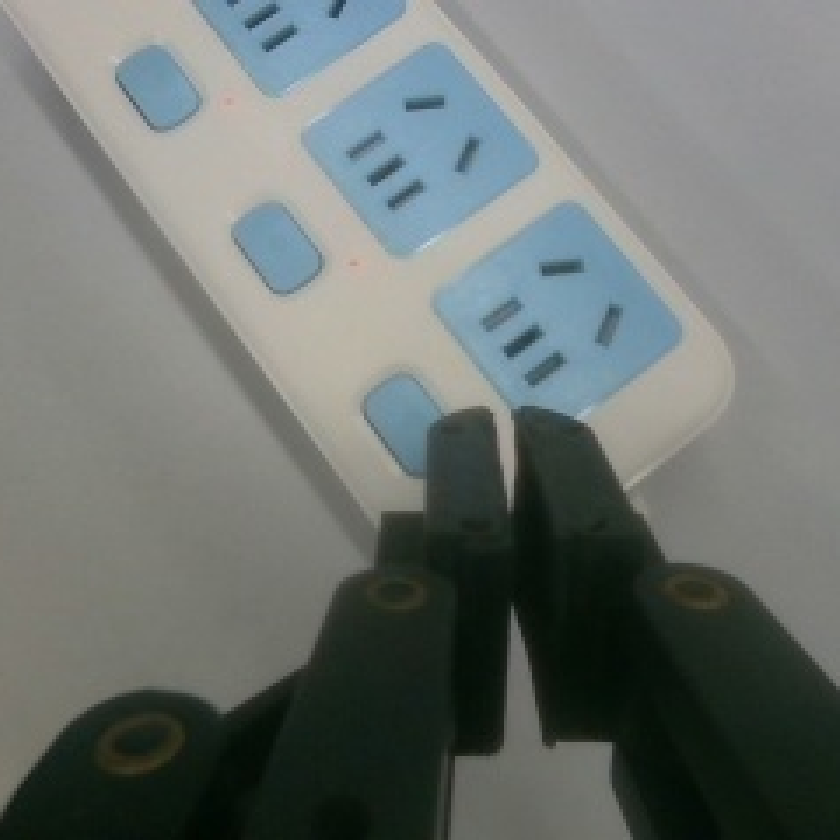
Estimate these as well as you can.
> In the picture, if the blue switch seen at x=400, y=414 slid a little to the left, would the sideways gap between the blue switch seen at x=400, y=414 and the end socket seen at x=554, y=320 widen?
yes
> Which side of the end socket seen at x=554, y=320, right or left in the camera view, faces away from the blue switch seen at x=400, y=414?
right
